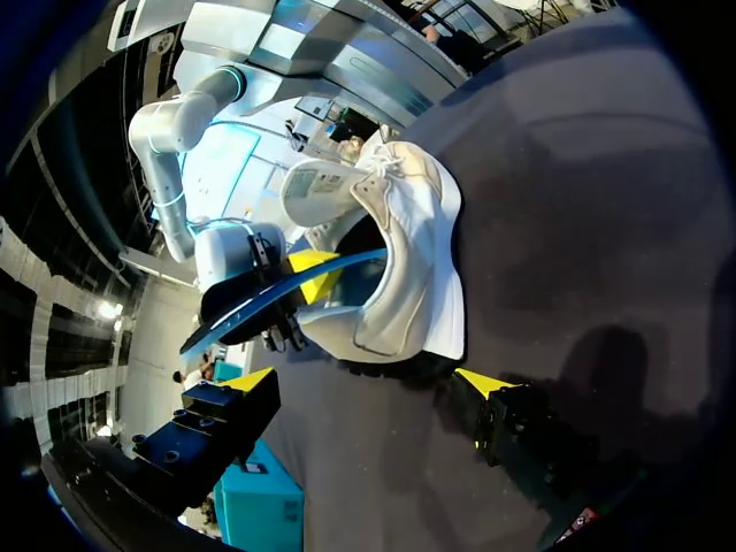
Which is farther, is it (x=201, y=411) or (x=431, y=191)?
(x=431, y=191)

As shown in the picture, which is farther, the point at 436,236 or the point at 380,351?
the point at 436,236

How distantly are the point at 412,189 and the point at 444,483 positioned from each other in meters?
0.26

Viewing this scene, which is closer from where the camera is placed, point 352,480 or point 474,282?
point 474,282

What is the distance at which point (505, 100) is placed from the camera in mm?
200

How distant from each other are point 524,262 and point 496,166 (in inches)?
4.41

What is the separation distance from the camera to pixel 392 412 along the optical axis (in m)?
0.22

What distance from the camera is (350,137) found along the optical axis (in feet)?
7.39

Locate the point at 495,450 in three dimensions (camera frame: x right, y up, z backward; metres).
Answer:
(0.045, -0.059, -0.060)

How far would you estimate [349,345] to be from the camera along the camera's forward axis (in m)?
0.15

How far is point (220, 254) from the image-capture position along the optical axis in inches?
12.63

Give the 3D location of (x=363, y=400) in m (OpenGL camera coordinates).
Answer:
(-0.002, -0.139, -0.259)

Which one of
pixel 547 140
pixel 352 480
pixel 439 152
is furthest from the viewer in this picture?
pixel 439 152

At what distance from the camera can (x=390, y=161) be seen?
0.741 ft

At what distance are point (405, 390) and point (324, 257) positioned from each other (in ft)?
0.47

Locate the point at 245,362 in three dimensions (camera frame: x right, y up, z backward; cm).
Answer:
(-75.2, -50.8, -132.8)

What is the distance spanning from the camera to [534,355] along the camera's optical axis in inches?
5.11

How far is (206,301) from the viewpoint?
0.20 meters

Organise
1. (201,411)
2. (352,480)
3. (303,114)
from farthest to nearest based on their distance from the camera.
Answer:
1. (303,114)
2. (352,480)
3. (201,411)

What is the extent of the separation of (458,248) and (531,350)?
0.388ft

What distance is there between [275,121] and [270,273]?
322.3cm

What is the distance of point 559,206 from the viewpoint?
13.8cm

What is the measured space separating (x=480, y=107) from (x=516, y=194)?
0.555 feet
